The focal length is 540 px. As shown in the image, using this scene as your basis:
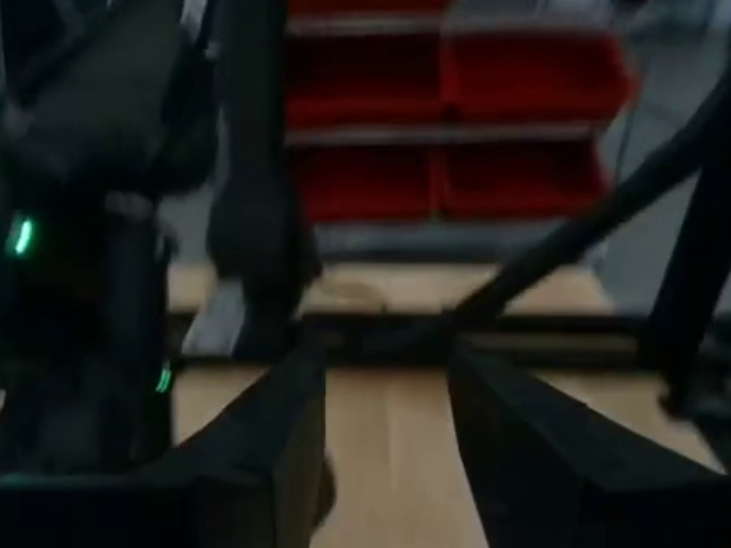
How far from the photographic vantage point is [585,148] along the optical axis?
2.00 meters

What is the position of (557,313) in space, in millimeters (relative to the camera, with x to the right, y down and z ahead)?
(188, 38, 536)

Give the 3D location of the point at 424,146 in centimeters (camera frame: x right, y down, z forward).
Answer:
(20.6, -44.9, 191.1)

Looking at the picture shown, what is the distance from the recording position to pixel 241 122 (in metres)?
0.27

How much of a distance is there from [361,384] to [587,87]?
67.99 inches

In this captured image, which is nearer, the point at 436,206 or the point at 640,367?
the point at 640,367

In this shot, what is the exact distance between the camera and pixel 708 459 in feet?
1.38

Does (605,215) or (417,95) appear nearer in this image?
(605,215)

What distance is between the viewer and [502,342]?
20.41 inches

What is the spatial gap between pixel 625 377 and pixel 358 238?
1.42 metres

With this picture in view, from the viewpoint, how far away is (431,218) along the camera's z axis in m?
1.83

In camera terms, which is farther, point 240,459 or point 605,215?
point 605,215

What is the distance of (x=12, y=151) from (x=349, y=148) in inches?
70.28

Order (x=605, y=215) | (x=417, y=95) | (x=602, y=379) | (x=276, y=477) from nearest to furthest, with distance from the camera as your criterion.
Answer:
(x=276, y=477)
(x=605, y=215)
(x=602, y=379)
(x=417, y=95)

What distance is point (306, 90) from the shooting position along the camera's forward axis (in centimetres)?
173.2

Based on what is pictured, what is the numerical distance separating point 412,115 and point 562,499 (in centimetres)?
177.9

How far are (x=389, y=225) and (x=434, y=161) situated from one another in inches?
10.83

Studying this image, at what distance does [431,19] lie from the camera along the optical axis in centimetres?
176.6

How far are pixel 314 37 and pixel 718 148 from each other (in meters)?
1.63

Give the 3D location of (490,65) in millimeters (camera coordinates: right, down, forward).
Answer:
(436, -728, 1891)

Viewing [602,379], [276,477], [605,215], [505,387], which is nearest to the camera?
[276,477]

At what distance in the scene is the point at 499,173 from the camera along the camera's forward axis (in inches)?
75.99

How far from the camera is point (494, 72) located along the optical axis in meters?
1.88
